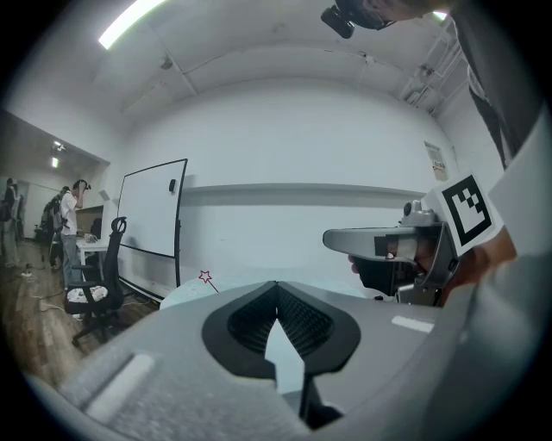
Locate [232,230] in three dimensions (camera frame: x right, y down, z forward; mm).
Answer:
(-433, 120, 1246)

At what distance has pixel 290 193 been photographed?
1.229 m

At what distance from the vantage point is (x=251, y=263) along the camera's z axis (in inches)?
46.97

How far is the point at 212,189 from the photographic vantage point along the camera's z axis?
1.234 meters

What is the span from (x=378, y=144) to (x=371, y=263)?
157.4 centimetres

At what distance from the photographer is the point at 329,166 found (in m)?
1.070

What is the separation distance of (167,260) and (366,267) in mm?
1876

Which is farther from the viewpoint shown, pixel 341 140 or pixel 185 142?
pixel 185 142

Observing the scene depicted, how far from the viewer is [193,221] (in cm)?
130.1

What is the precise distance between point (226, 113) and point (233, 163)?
0.775 meters

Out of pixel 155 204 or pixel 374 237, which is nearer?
pixel 374 237

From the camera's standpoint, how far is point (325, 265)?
1125mm

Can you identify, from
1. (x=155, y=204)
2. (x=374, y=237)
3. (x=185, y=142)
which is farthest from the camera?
(x=185, y=142)

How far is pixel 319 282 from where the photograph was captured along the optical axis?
0.815m

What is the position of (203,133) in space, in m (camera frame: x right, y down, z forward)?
(-0.848, -1.005, 1.252)

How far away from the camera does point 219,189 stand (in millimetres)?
1243

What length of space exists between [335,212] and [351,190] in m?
0.277
